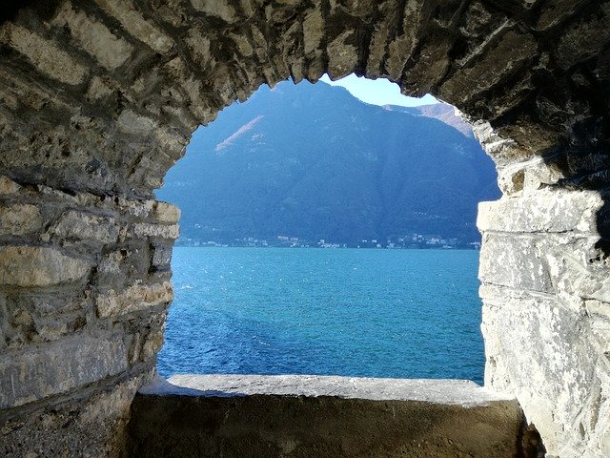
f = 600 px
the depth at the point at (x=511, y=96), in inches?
The point at (x=511, y=96) sits about 67.1 inches away.

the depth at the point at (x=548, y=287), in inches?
The point at (x=548, y=287) sits about 67.1 inches away.

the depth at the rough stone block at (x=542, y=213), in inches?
The rough stone block at (x=542, y=213) sits about 67.2 inches away.

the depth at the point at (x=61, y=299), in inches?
The point at (x=61, y=299) sits about 66.5 inches away.

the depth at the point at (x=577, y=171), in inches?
The point at (x=577, y=171) sits about 66.9 inches away.

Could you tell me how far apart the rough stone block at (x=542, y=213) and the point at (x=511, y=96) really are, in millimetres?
Looks like 342 millimetres.

